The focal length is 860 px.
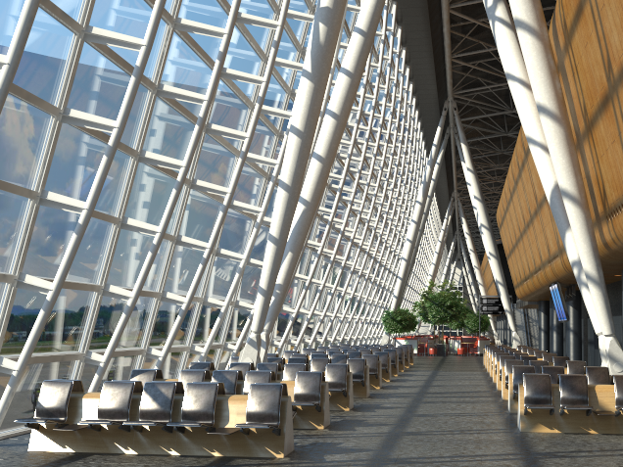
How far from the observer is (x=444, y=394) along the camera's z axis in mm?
20338

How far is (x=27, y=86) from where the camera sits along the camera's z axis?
10.7 metres

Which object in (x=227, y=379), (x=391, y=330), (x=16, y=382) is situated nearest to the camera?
(x=16, y=382)

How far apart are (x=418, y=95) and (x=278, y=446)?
38126mm

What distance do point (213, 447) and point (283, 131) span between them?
12878 millimetres

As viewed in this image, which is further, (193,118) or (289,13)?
(289,13)

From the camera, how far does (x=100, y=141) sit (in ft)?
42.4

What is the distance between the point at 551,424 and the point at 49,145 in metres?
8.25

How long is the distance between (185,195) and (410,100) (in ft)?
93.6

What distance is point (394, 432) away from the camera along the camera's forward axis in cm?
1281

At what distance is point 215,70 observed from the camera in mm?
14024

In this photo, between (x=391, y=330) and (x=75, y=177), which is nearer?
(x=75, y=177)

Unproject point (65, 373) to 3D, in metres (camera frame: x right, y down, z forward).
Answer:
(-3.84, 2.19, 13.57)

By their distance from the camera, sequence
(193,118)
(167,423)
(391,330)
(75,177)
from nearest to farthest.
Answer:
(167,423)
(75,177)
(193,118)
(391,330)

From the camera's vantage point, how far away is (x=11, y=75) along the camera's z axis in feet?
28.5

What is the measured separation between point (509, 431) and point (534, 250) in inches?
740

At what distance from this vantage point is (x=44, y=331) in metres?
12.6

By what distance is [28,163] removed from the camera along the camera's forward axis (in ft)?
36.6

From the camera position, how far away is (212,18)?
16041 mm

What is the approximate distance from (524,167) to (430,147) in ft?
106

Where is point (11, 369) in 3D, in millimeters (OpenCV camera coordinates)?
(-3875, 1765, 11261)

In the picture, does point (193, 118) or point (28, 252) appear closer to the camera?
point (28, 252)

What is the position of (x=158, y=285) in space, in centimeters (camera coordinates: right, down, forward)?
(-292, 100, 1659)
